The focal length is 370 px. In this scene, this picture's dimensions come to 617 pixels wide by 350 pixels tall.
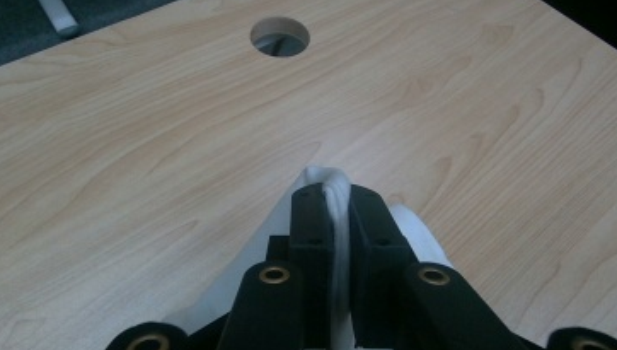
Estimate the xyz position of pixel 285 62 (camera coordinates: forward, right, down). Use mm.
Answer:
(296, -19, -89)

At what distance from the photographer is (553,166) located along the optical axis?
27.0 cm

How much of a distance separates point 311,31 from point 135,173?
0.185 m

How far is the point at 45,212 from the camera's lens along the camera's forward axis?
21.4cm

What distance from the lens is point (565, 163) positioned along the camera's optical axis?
10.72 inches

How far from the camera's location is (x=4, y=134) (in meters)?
0.238

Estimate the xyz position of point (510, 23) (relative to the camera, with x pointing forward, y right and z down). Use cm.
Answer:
(34.9, 18.6, -14.0)

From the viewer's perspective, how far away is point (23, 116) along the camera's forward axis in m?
0.246

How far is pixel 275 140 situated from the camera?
257mm

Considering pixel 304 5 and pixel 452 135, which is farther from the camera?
pixel 304 5

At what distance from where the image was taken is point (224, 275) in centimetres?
19.2

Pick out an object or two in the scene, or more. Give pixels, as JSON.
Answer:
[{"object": "cloth", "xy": [416, 231]}]

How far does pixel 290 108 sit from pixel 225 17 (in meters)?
0.112

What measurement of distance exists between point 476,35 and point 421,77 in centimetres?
8.2

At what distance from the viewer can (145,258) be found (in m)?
0.207

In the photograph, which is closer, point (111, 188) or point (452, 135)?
point (111, 188)

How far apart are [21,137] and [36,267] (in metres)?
0.094

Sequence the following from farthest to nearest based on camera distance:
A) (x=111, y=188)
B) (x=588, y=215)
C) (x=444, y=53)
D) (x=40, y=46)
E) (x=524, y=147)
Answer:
1. (x=40, y=46)
2. (x=444, y=53)
3. (x=524, y=147)
4. (x=588, y=215)
5. (x=111, y=188)
